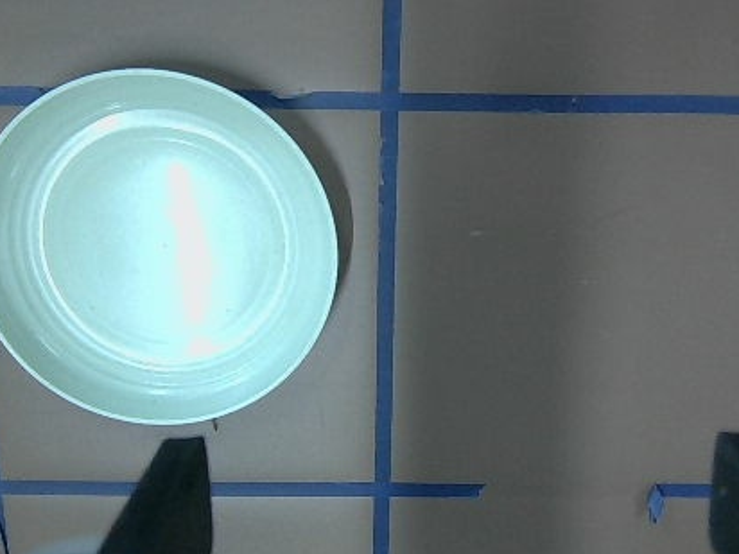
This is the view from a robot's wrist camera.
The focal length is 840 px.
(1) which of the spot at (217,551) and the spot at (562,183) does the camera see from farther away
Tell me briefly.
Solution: It's the spot at (217,551).
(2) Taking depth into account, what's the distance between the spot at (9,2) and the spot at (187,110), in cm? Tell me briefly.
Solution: Around 10.8 centimeters, point to point.
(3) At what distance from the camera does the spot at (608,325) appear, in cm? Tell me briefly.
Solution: I'd estimate 48.9 centimeters.
